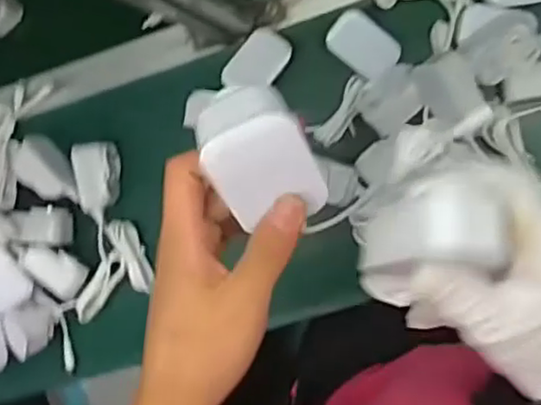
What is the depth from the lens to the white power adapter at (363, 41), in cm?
65.4
